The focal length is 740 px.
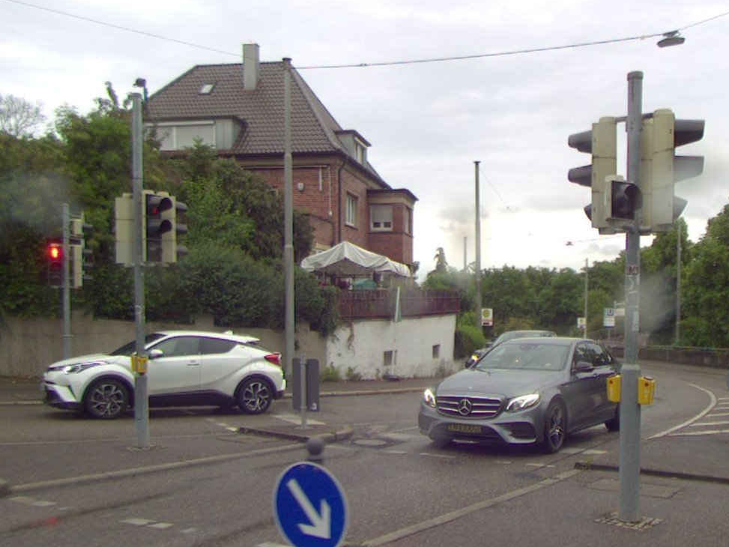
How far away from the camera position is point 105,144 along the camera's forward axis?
1932 centimetres

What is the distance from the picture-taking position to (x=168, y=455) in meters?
9.28

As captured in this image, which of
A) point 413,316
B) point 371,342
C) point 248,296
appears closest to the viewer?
point 248,296

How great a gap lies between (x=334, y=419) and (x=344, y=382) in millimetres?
9217

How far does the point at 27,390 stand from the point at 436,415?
1153 cm

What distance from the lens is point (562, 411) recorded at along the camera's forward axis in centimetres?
957

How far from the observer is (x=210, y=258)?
2017 centimetres

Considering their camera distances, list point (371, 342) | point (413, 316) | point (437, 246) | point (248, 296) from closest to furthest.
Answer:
point (248, 296) → point (371, 342) → point (413, 316) → point (437, 246)

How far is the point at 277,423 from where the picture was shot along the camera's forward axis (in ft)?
43.0

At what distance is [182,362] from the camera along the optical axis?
1341 cm

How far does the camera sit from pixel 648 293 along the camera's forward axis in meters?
50.2

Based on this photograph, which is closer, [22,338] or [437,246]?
[22,338]

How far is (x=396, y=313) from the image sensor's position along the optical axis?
24493 mm

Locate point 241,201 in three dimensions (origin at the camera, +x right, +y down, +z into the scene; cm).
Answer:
(-398, -222, 2468)

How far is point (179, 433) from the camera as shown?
1161 centimetres

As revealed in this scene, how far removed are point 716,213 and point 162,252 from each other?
126ft

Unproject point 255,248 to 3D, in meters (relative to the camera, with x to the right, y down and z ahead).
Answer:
(-3.47, -0.74, 23.96)

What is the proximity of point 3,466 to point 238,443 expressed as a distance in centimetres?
296

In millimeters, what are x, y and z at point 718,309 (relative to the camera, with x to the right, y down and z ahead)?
(19698, 1897, 39695)

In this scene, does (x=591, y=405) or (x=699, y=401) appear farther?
(x=699, y=401)

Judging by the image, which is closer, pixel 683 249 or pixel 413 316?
pixel 413 316

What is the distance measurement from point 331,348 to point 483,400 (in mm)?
14059

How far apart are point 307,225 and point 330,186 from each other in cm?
411
